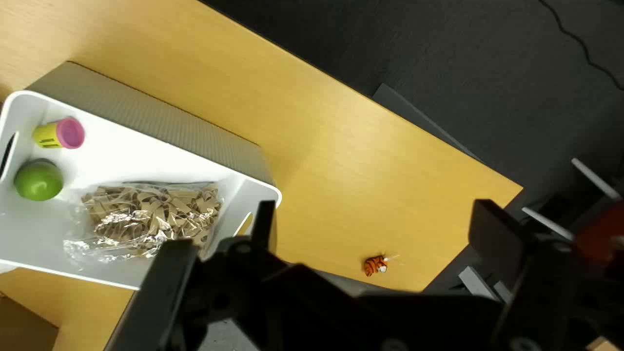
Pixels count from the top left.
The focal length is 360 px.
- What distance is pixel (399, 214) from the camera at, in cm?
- ~88.0 cm
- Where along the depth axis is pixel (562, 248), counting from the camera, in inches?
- ~4.5 in
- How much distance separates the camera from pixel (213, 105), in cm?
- ~62.9 cm
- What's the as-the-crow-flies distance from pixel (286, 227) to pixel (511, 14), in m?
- ~1.347 m
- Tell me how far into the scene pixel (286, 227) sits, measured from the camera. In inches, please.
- ~32.5 in
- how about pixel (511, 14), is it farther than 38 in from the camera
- yes
